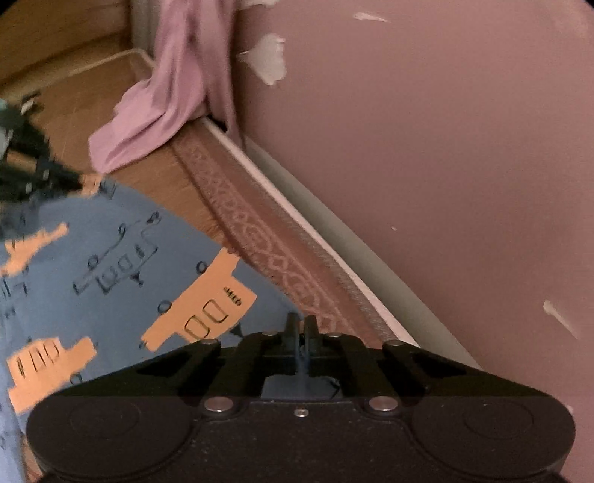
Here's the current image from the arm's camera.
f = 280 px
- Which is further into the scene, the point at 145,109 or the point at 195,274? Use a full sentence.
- Given the point at 145,109 and the point at 195,274, the farther one from the lens is the point at 145,109.
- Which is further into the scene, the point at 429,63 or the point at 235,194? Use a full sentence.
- Given the point at 429,63 and the point at 235,194, the farther one from the lens is the point at 235,194.
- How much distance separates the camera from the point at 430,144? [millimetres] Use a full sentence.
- The distance from the camera to the point at 430,144 is 163 mm.
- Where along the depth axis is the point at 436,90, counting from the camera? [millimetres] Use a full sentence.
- Along the camera's viewing axis, the point at 436,90 is 143 mm out.
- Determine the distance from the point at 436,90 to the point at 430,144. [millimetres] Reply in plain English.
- Straight-line distance, the point at 436,90 to the point at 430,144: 38 mm.
